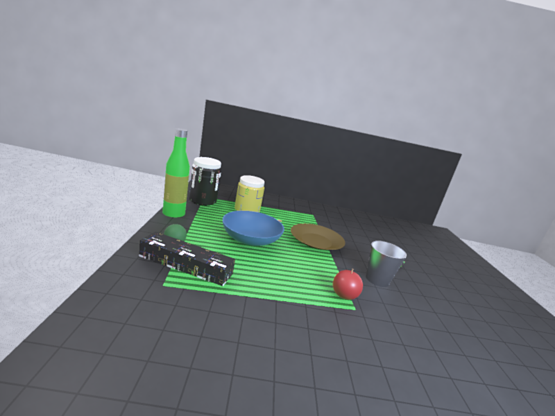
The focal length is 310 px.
When you look at this picture and think about how far things are from the camera, which would you say is nearer, the spot at pixel <368, 404> or the jar at <205, 181>? the spot at pixel <368, 404>
Which is the more faraway one, the spot at pixel <55, 239> or the bowl at <252, 227>? the spot at pixel <55, 239>
What's the front-to-back distance from the bottle at <177, 177> to the spot at pixel <244, 206>, relative to the camera? about 0.136 m
How much extra distance from the camera does the spot at pixel <142, 221> have compared with the spot at pixel <518, 348>? about 2.015 m
Which of the spot at pixel <62, 296> or the spot at pixel <517, 366> is the shorter distance from the camera? the spot at pixel <517, 366>
Find the distance between the bowl at <252, 227> and the bottle at <177, 177>. about 0.239 m
